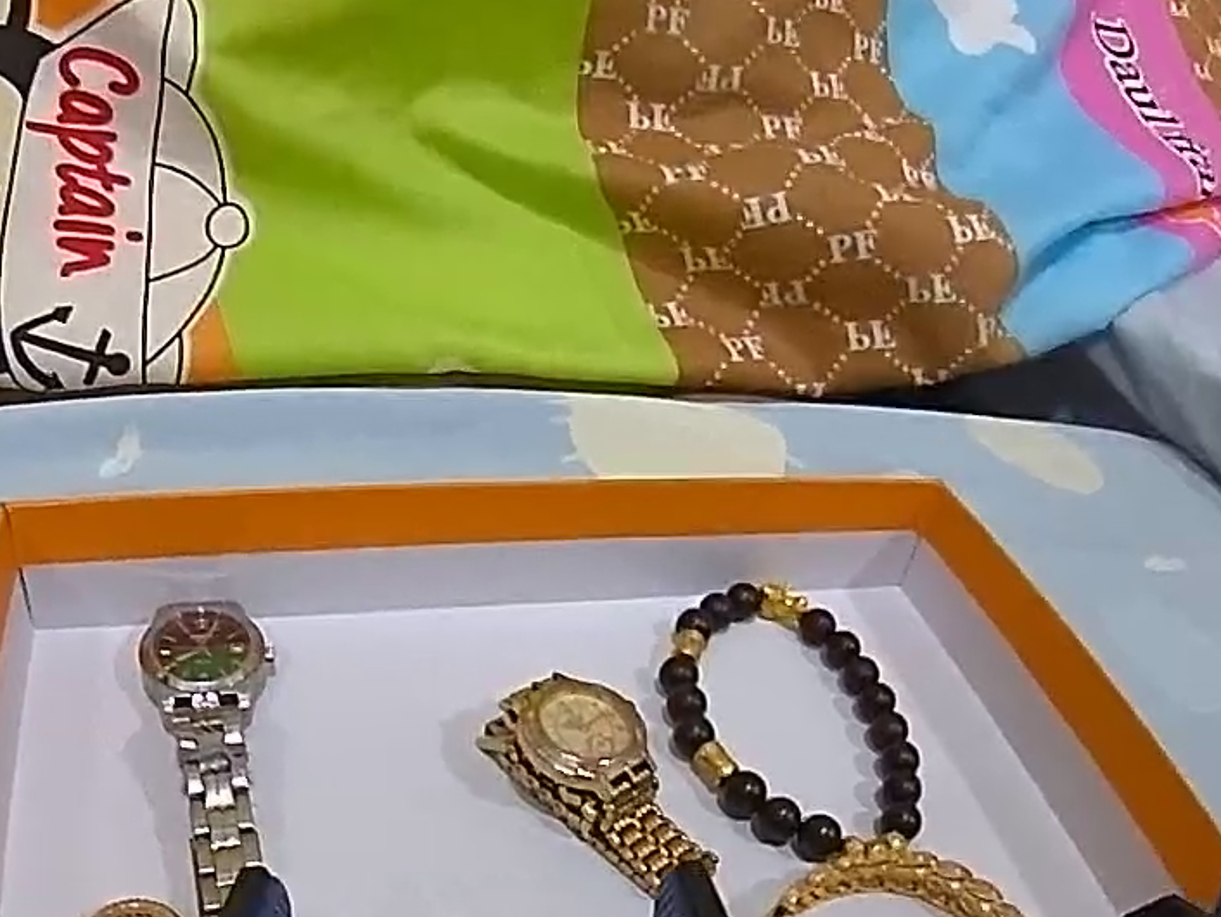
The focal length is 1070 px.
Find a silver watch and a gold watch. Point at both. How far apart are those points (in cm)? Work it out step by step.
Silver watch: at (203, 654), depth ≈ 19.2 cm
Gold watch: at (568, 741), depth ≈ 17.8 cm
Offset in the image plane ≈ 6.7 cm
Depth offset = 19.2 - 17.8 = 1.4 cm
Straight-line distance = √(offset in the image plane² + depth offset²) = √(6.7² + 1.4²) = 6.8 cm
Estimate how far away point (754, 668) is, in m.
0.216
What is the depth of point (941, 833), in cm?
18.7
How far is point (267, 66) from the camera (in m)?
0.316
